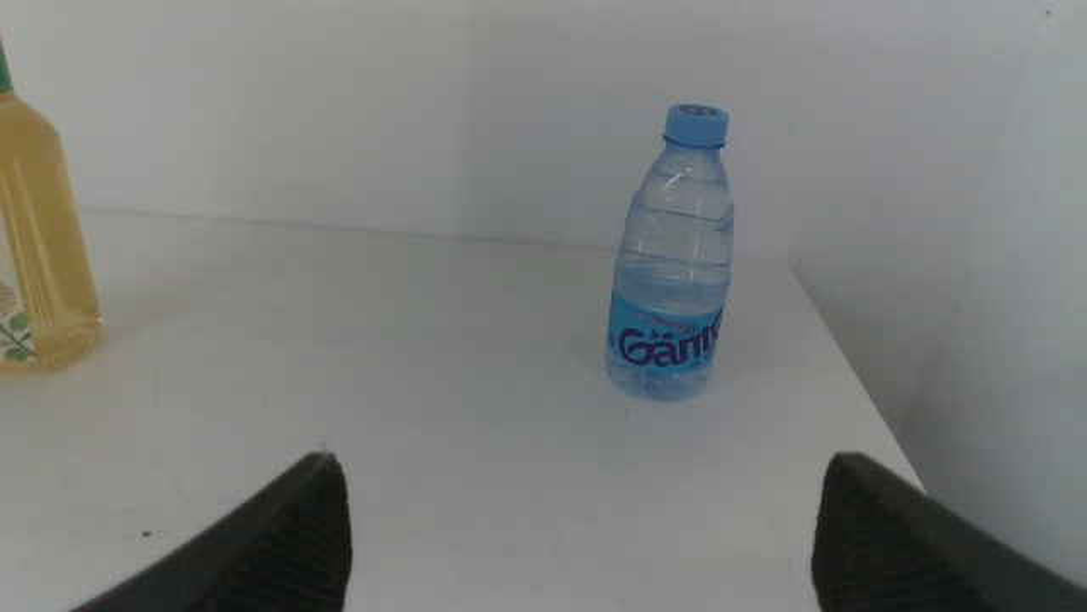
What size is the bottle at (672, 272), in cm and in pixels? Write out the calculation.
Real size ~ 16.2 cm
Endpoints: (651, 398), (700, 106)
Size in pixels = sqrt((700 - 651)**2 + (398 - 106)**2) = 296 px
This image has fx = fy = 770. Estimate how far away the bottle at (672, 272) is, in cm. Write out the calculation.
Distance from the camera = focal length * real size / size in pixels = 770 * 16.2 / 296 = 42.1 cm
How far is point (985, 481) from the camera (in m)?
0.558
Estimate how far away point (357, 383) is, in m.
0.439
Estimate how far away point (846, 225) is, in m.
0.619
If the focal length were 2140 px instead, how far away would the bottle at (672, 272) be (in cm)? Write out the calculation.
Distance from the camera = focal length * real size / size in pixels = 2140 * 16.2 / 296 = 117.1 cm
